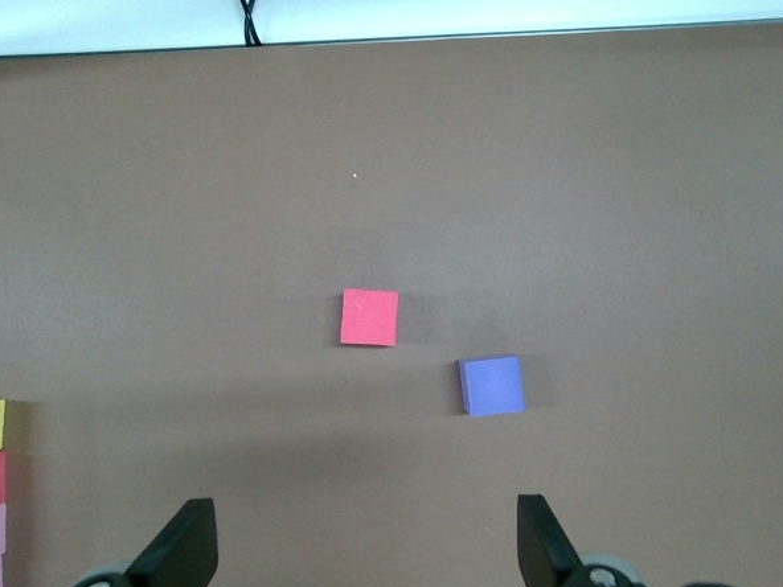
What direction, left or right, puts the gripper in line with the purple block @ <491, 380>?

right

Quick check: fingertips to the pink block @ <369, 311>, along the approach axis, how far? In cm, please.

40

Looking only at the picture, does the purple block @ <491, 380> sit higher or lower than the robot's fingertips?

higher

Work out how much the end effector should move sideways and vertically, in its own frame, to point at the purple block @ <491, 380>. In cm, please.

right 11; down 5

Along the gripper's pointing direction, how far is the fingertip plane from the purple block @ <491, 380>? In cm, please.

39

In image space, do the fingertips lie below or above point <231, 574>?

above

